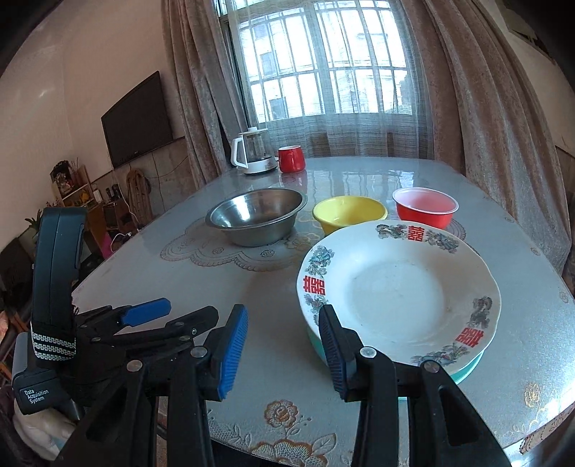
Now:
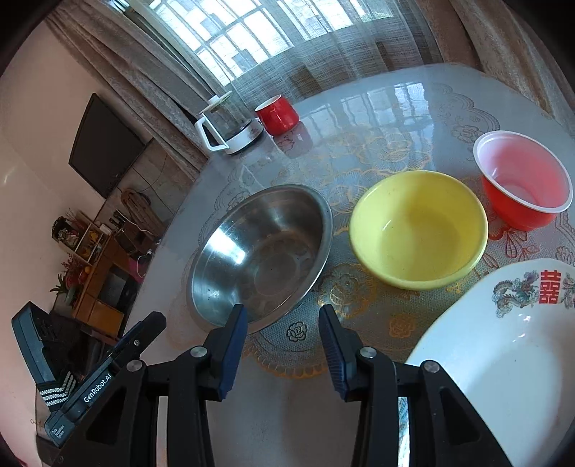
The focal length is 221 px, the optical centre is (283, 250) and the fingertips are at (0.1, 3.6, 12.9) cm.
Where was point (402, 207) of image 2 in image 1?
[346, 213]
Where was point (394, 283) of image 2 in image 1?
[329, 223]
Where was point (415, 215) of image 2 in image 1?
[352, 219]
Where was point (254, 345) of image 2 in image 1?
[236, 258]
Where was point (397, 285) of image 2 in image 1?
[330, 225]
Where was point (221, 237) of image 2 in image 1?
[240, 201]
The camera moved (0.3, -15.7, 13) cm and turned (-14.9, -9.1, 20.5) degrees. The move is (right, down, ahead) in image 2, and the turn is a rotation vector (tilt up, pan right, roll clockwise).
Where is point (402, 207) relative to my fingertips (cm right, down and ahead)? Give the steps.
Match in image 1: (346, 213)
Lens distortion: large, but it has little effect on this depth
Without the rotation = (346, 213) rotated by (14.9, 9.1, -20.5) degrees = (363, 116)
Parallax in y = 116 - 207 = -91 px
Pixels from centre = 116 - 250 = -134 px
Depth = (focal length × move down - pixels from centre × move ahead) / parallax = (221 × (-15.7) - (-134) × 13) / (-91) = (-3469.7 - (-1742)) / (-91) = -1727.7 / (-91) = 19.0 cm
Right of the camera ≈ 11.6 cm
Down from the camera ≈ -4.3 cm
Offset = (right, down, depth) - fingertips = (11.6, -4.3, 19.0) - (0.1, 3.6, 12.9) = (11.5, -7.9, 6.1) cm
If I closed now, would that point be between the fingertips? no
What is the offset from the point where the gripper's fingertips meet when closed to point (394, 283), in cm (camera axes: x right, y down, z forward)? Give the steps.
Match in image 1: (329, 223)
Lens distortion: large, but it has little effect on this depth
Without the rotation = (329, 223) rotated by (14.9, 9.1, -20.5) degrees = (347, 136)
Parallax in y = 136 - 283 = -147 px
Pixels from centre = 136 - 250 = -114 px
Depth = (focal length × move down - pixels from centre × move ahead) / parallax = (221 × (-15.7) - (-114) × 13) / (-147) = (-3469.7 - (-1482)) / (-147) = -1987.7 / (-147) = 13.5 cm
Right of the camera ≈ 7.5 cm
Down from the camera ≈ 2.2 cm
Offset = (right, down, depth) - fingertips = (7.5, 2.2, 13.5) - (0.1, 3.6, 12.9) = (7.4, -1.4, 0.6) cm
If I closed now, would that point be between the fingertips? no
